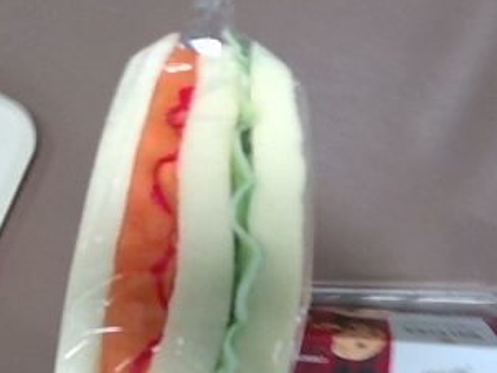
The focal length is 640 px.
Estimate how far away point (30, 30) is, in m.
0.56
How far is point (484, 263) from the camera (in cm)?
52.2
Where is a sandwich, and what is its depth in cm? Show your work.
Location: (182, 340)
Edge pixels: (64, 311), (300, 334)
Span in the image = sqrt((300 - 64)**2 + (334 - 311)**2) = 237 px
Physical span ~ 4.8 cm
Distance from the camera = focal length * physical span / span in the image = 640 * 4.8 / 237 = 13.0 cm
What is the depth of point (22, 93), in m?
0.56
